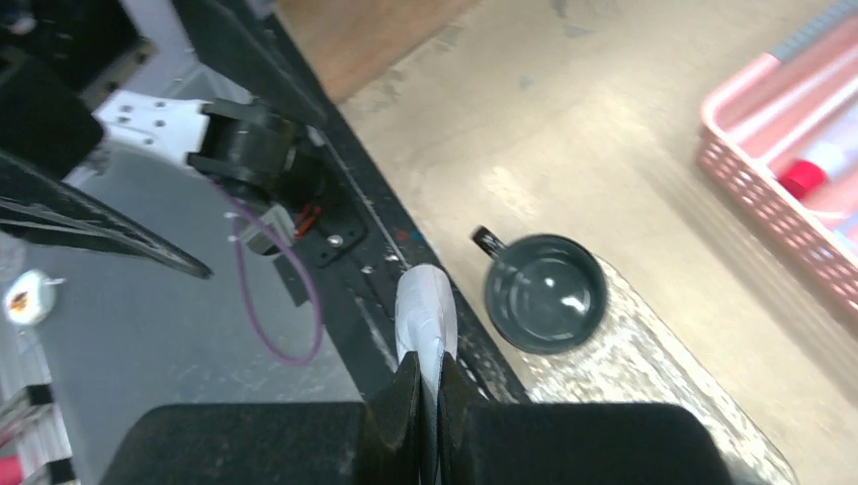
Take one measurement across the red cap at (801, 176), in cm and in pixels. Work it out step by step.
Physical size ≈ 2.4 cm
Endpoints: (791, 166), (813, 189)
Apparent size = √((813 - 791)² + (189 - 166)²) = 32 px
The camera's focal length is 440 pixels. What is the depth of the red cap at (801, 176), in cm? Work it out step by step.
Distance = focal length × physical size / apparent size = 440 × 2.4 / 32 = 33.0 cm
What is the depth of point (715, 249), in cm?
37.4
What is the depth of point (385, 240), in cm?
47.5
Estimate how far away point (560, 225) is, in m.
0.420
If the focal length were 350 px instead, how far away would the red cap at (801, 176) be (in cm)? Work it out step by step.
Distance = focal length × physical size / apparent size = 350 × 2.4 / 32 = 26.2 cm
